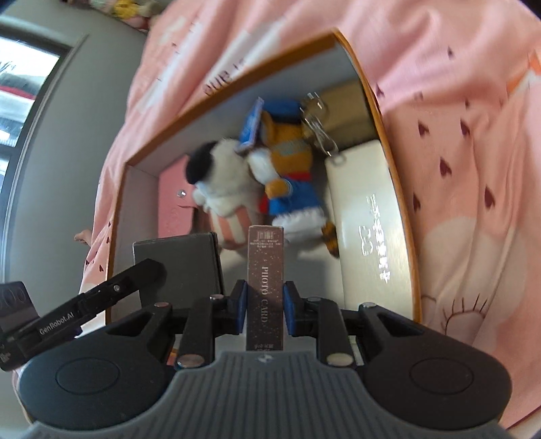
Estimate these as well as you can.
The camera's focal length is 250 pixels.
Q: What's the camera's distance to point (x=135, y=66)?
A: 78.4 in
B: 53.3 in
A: B
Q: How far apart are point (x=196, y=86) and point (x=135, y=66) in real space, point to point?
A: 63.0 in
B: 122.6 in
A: A
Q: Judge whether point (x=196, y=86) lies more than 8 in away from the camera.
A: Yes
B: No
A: A
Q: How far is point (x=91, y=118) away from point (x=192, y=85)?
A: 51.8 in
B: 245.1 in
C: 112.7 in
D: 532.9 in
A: A
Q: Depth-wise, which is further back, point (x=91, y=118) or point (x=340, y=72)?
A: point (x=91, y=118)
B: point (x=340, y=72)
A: A
